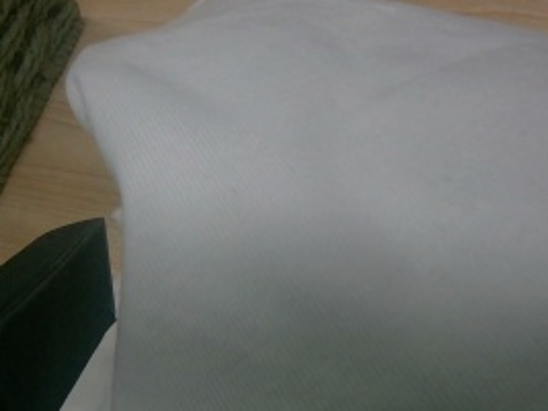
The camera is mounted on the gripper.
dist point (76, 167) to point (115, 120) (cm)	10.0
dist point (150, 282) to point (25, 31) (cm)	13.2
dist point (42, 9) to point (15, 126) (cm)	4.1
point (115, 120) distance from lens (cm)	6.5
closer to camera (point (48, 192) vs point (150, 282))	point (150, 282)
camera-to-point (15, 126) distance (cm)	15.0
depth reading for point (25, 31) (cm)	14.7
